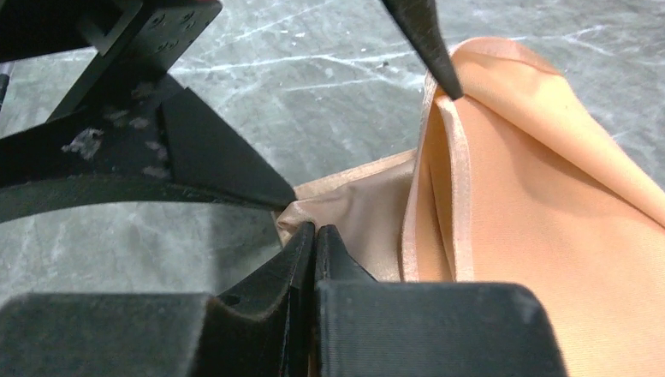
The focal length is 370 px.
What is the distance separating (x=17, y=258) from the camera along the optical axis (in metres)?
0.182

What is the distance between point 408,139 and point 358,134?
2.7cm

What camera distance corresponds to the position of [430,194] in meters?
0.153

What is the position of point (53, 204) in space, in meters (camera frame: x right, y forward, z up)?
(-0.077, 0.102, -0.004)

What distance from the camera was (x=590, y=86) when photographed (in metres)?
0.197

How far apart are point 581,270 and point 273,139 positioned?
153mm

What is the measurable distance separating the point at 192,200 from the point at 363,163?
8.7 cm

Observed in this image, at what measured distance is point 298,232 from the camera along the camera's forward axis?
0.134 meters

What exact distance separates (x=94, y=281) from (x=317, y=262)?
4.98 inches

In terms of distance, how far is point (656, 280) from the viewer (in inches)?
5.03

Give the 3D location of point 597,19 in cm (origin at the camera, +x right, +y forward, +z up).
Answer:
(16.5, 22.7, 10.5)

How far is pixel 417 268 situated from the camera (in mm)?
140

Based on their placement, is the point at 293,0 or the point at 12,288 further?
the point at 293,0

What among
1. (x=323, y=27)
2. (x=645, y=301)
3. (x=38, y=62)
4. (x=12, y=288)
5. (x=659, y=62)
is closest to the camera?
(x=645, y=301)

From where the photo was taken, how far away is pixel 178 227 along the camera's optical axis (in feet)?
0.589

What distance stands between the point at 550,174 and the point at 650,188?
34 millimetres

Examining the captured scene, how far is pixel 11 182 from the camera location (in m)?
0.085

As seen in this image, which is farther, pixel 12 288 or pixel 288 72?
pixel 288 72

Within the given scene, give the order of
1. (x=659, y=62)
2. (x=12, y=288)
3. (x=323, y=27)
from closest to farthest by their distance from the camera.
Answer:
1. (x=12, y=288)
2. (x=659, y=62)
3. (x=323, y=27)

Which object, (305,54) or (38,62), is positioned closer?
(305,54)

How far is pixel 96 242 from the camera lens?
0.181 metres

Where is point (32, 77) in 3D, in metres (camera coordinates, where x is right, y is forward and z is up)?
(-0.220, 0.271, 0.082)

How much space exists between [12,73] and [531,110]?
351 millimetres
